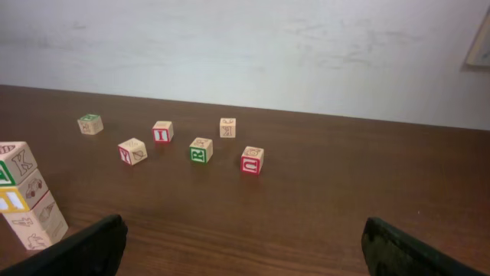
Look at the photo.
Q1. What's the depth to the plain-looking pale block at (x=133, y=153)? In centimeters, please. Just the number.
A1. 40.0

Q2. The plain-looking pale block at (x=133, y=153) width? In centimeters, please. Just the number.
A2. 4.2

